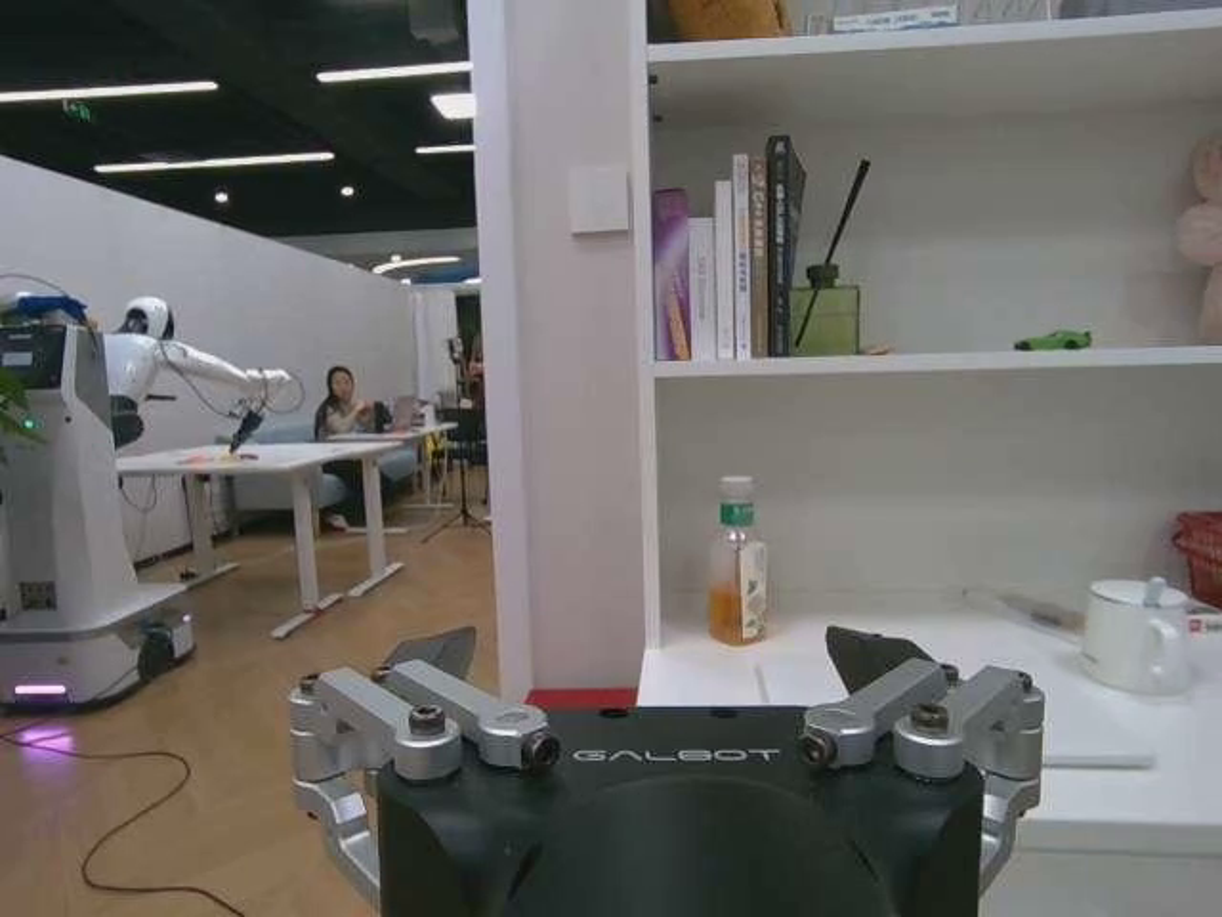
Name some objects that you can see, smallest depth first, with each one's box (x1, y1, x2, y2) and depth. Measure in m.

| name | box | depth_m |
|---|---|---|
| white table | [638, 596, 1222, 917] | 0.547 |
| white mug | [1081, 577, 1191, 693] | 0.737 |
| book | [766, 136, 806, 357] | 0.865 |
| book | [731, 155, 752, 359] | 0.867 |
| book | [748, 157, 771, 357] | 0.872 |
| book | [714, 181, 735, 359] | 0.873 |
| green toy car | [1014, 329, 1092, 352] | 0.882 |
| book | [687, 218, 716, 361] | 0.885 |
| book | [653, 189, 691, 361] | 0.886 |
| green glass bottle | [790, 264, 861, 357] | 0.941 |
| white table | [116, 441, 403, 638] | 3.172 |

